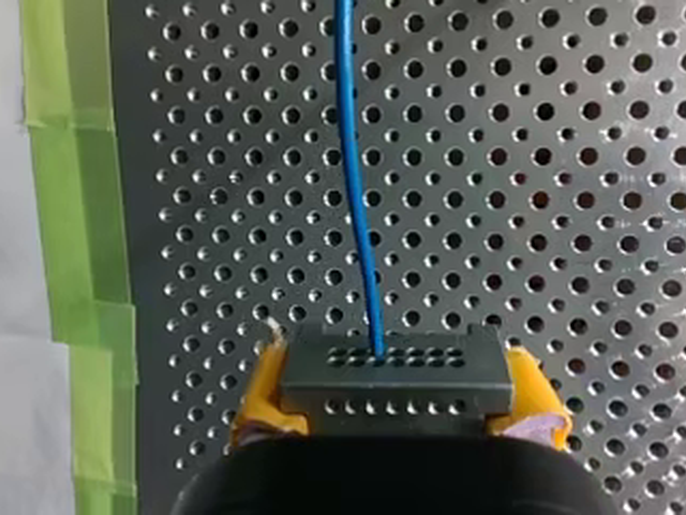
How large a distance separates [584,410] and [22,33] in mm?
343

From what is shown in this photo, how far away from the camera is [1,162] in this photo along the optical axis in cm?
36.5

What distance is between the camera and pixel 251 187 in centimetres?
33.1

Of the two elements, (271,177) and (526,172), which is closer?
(526,172)

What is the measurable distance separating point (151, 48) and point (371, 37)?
0.11m

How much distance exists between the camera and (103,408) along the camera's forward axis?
1.232ft

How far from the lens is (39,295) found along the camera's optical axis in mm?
373

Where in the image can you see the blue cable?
(354, 194)

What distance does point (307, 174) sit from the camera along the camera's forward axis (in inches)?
12.72

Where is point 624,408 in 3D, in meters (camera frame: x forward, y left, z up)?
(0.305, -0.137, -0.074)

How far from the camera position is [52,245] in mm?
366

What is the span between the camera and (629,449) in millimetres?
306

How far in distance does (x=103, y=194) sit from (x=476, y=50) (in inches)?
8.07

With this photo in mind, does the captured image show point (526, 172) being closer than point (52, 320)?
Yes

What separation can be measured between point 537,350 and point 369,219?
10.4 centimetres

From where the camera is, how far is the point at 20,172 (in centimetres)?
36.3

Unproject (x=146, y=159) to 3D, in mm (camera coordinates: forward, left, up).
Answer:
(343, 101, 50)

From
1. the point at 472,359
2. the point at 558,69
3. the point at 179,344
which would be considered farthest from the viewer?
the point at 179,344
